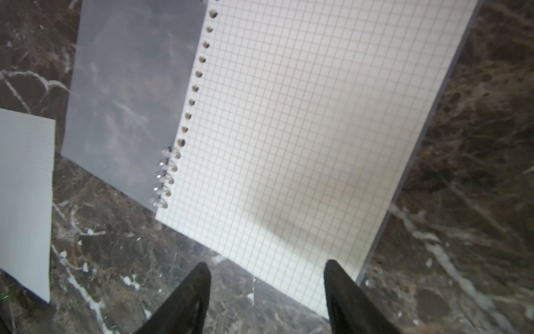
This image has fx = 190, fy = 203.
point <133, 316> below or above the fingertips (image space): Below.
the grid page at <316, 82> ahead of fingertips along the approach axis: 62 mm.
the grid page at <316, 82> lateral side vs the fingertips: Right.
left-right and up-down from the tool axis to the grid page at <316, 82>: Right: 30 mm, then up: 79 mm.
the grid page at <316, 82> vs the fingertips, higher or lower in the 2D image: Higher.
